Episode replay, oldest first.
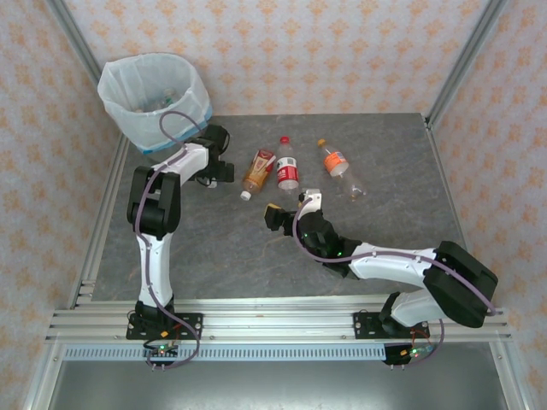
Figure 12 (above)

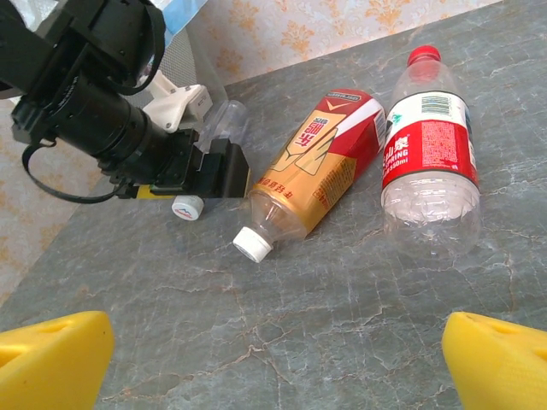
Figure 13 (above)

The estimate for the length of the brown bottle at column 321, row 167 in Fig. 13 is 0.182 m.
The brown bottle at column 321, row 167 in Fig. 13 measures 0.066 m across.
